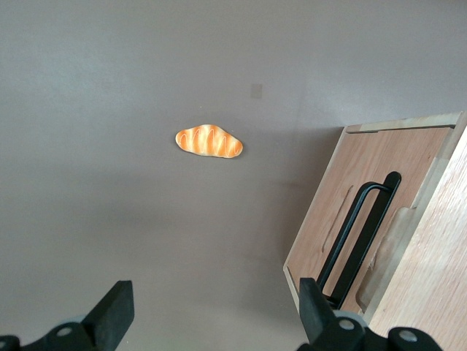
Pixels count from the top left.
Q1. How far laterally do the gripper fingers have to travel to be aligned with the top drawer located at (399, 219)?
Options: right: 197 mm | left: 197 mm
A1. right: 197 mm

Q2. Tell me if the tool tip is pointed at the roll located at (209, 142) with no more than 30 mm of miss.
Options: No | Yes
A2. No

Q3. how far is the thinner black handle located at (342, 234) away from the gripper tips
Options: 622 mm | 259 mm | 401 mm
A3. 259 mm

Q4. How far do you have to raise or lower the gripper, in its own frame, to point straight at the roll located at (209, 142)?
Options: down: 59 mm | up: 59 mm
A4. up: 59 mm

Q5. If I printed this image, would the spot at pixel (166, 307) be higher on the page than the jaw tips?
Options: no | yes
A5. no

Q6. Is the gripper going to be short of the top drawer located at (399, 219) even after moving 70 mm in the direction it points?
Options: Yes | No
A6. Yes

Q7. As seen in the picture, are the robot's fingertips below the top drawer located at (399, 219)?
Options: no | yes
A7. yes

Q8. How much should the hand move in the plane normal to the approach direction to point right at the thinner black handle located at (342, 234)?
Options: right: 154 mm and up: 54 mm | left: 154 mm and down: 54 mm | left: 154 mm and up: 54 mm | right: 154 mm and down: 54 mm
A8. right: 154 mm and down: 54 mm

